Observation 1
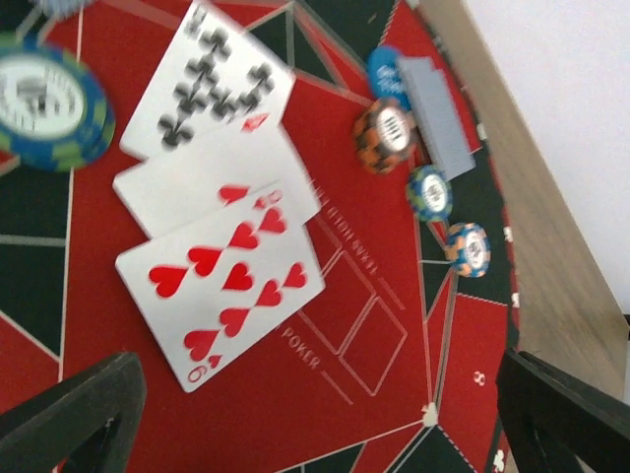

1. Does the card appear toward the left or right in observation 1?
left
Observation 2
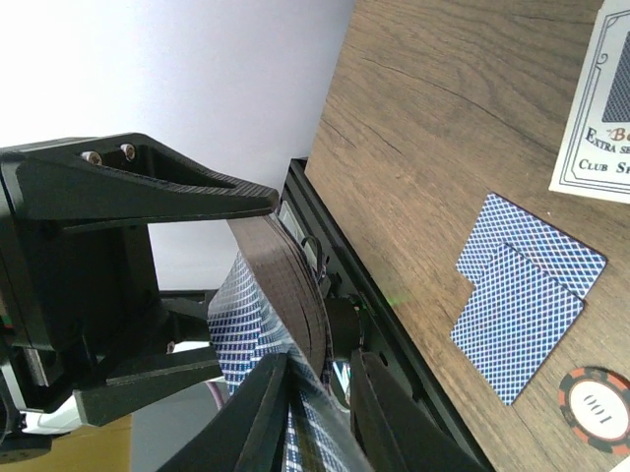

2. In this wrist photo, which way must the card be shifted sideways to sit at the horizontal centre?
left
